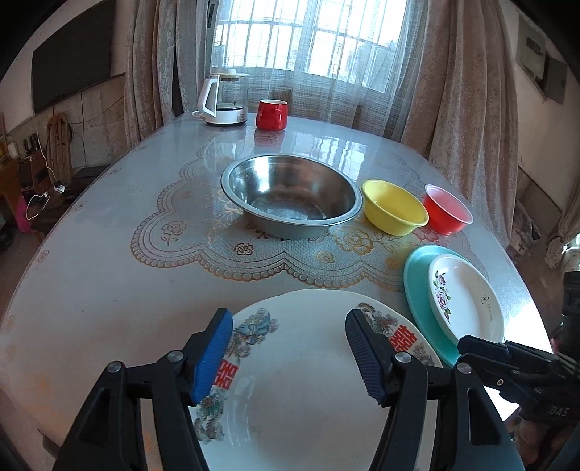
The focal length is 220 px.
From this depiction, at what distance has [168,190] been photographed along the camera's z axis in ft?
1.008

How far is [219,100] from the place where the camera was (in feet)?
1.660

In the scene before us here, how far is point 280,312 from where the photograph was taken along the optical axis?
16.1cm

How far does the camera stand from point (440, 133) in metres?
0.754

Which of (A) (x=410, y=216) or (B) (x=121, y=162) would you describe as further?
(B) (x=121, y=162)

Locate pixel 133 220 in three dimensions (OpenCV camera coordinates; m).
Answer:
(-0.212, -0.044, 0.250)

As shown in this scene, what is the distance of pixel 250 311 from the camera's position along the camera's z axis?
154 millimetres

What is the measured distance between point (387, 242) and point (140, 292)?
314 millimetres

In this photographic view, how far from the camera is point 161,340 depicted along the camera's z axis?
0.521 feet

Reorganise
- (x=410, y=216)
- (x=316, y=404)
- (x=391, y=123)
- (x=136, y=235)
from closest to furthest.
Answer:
1. (x=316, y=404)
2. (x=136, y=235)
3. (x=410, y=216)
4. (x=391, y=123)

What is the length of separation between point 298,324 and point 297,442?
95 millimetres

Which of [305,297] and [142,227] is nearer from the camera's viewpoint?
[305,297]

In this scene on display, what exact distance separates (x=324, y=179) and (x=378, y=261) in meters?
0.143

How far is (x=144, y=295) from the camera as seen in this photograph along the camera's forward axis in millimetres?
184

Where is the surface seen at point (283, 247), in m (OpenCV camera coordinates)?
(-0.006, -0.006, 0.256)

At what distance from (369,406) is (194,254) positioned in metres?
0.226

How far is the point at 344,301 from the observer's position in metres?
0.174

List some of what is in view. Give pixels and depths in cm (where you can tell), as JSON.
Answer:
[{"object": "dragon-pattern plate", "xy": [301, 391], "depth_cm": 14.4}, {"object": "red mug", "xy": [272, 114], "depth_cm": 51.7}, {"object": "lace-pattern mat", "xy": [174, 236]}, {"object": "glass kettle", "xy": [227, 100]}, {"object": "curtained window", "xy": [315, 40]}]
